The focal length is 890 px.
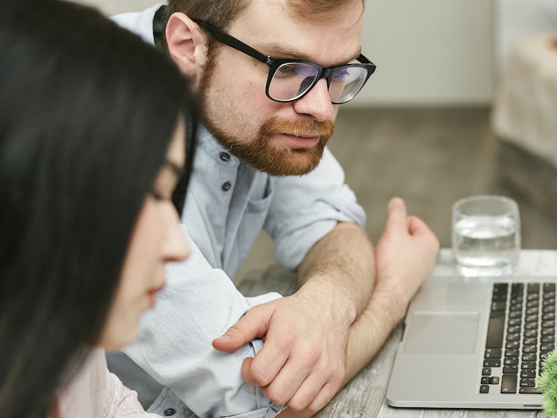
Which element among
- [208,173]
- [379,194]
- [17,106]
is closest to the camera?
[17,106]

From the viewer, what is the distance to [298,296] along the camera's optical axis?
3.51 ft

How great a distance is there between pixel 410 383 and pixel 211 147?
17.5 inches

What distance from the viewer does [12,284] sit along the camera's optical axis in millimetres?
561

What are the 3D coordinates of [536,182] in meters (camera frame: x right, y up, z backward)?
(0.84, 0.09, -2.91)

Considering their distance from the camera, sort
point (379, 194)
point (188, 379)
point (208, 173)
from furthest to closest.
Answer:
point (379, 194), point (208, 173), point (188, 379)

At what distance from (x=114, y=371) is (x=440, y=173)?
7.99ft

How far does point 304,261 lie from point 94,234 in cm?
79

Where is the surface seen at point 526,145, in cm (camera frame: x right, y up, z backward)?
(78, 20, -282)

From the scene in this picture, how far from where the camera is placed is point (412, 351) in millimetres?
1084

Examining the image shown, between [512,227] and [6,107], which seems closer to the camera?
[6,107]

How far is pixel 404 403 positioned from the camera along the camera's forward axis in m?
0.96

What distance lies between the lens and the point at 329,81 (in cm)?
117

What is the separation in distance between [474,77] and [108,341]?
3541mm

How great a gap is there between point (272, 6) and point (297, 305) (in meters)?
0.38

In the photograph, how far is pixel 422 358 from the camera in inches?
41.7

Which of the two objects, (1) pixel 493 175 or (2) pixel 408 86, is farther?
(2) pixel 408 86

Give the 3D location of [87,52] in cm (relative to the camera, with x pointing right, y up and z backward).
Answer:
(-13, 10, -58)

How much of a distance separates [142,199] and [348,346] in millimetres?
526

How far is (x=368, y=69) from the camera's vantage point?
1.22m

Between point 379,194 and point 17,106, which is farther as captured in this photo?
point 379,194

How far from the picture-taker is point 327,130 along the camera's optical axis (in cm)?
121

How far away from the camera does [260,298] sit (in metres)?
1.06
